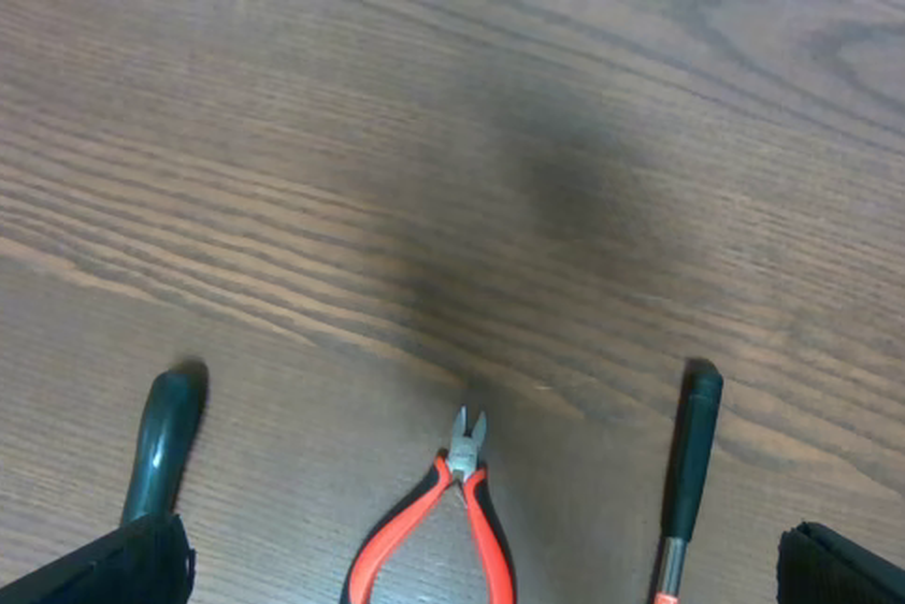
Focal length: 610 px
The approach-axis offset between the TCP and the black handle at 176,399 is 15.8 cm.
From the lens, the curved black-and-red handle at 401,520 is about 26.9 cm away.
The arm's lateral step to align the jaws with the curved black-and-red handle at 401,520 is 3.8 cm left.
The left-right offset of the black handle at 176,399 with respect to the end effector is 13.7 cm left.
